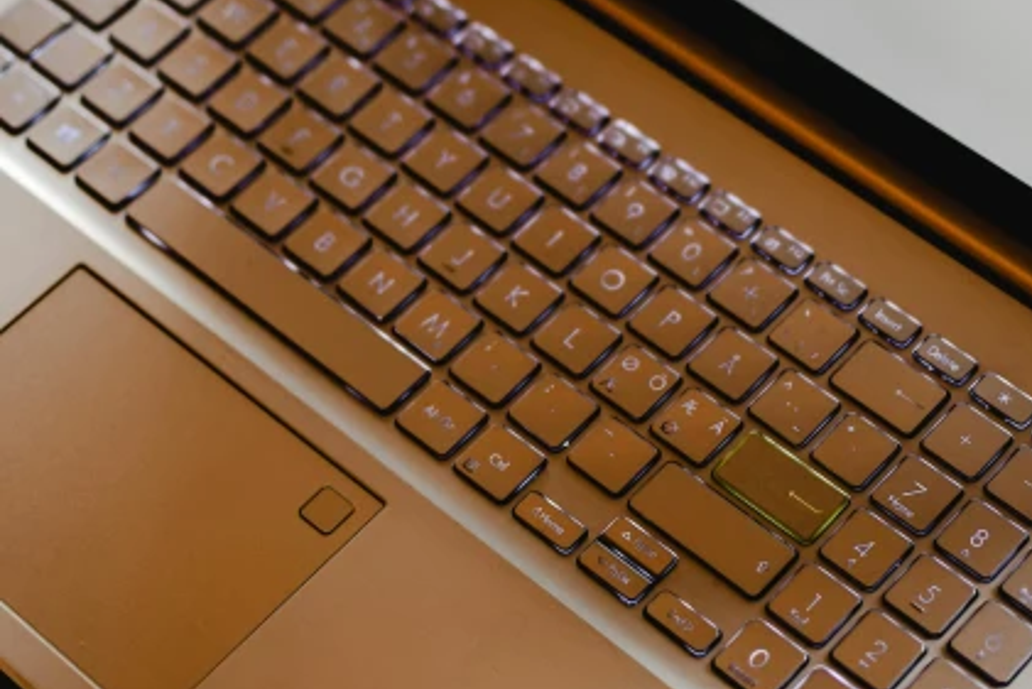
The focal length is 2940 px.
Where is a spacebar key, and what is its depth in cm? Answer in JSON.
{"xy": [278, 295], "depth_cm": 73.4}
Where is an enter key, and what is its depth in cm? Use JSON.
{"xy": [780, 486], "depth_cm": 70.3}
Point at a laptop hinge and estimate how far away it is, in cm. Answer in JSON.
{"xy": [785, 118], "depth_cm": 75.4}
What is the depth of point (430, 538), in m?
0.70
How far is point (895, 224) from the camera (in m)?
0.74
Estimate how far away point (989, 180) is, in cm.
72.4
